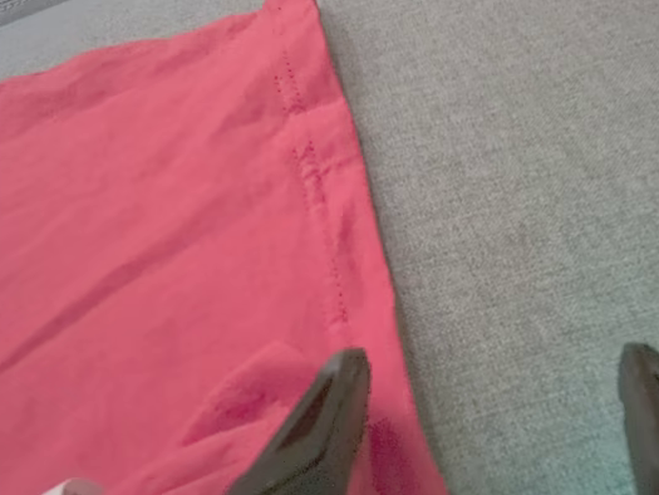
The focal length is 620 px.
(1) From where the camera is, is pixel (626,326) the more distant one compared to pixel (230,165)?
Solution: No.
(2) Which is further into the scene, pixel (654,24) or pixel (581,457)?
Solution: Pixel (654,24).
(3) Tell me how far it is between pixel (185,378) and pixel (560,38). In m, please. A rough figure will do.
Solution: Roughly 0.14 m.
